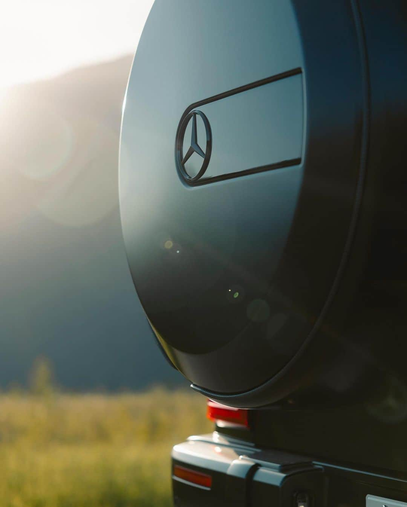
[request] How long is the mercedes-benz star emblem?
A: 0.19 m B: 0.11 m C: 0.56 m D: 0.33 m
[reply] B: 0.11 m
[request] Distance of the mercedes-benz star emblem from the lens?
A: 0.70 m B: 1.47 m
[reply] B: 1.47 m
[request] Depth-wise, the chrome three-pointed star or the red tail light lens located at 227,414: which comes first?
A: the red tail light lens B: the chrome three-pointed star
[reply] B: the chrome three-pointed star
